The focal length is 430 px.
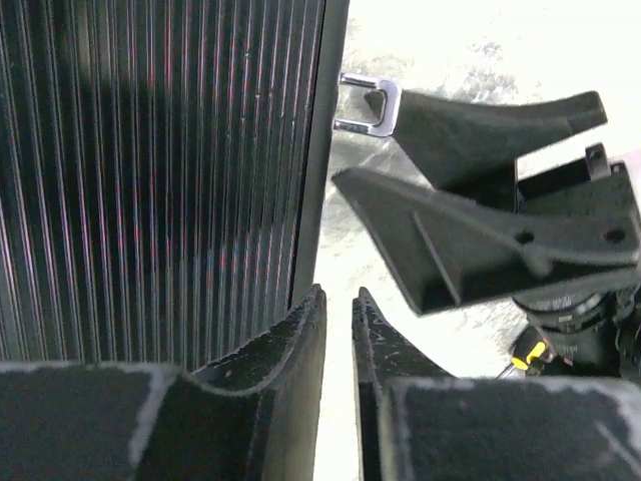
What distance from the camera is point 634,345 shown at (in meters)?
0.217

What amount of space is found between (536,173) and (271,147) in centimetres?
14.5

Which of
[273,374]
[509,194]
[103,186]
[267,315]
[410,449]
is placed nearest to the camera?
[410,449]

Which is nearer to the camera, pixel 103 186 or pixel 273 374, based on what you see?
pixel 273 374

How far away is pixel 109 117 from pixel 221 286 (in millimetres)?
73

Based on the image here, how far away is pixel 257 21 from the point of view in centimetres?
14.6

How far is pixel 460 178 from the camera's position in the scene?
0.782 ft

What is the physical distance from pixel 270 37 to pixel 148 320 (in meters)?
0.111

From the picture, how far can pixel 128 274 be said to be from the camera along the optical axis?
0.156m

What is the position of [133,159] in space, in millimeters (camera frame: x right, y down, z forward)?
(-59, -26, 143)

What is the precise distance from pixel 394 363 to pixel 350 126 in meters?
0.193

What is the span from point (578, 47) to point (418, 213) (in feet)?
0.937

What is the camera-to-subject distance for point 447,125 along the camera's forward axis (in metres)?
0.223

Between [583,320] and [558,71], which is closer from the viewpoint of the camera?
[583,320]

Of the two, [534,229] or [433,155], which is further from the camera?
[433,155]

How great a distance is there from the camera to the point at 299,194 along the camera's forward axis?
0.594 ft

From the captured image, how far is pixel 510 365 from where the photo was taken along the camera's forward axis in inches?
20.19

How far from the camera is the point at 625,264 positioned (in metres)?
0.150

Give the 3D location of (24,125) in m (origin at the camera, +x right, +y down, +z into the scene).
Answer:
(-0.081, -0.031, 0.125)

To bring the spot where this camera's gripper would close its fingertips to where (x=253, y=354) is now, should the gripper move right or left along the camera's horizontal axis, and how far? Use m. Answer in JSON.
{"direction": "left", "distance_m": 0.020}

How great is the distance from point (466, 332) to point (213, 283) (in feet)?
1.052

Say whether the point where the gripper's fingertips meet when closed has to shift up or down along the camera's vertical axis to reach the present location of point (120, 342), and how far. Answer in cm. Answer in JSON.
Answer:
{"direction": "down", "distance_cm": 1.9}

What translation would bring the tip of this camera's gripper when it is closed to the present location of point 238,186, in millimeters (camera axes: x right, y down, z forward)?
(-37, -38, 16)

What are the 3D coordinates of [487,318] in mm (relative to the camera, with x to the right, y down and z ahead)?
(174, 81, 436)

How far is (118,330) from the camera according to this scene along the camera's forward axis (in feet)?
0.528

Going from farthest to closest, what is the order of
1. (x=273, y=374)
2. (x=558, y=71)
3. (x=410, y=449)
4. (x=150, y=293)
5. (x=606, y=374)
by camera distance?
(x=558, y=71) → (x=606, y=374) → (x=150, y=293) → (x=273, y=374) → (x=410, y=449)

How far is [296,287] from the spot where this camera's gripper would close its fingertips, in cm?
5.1
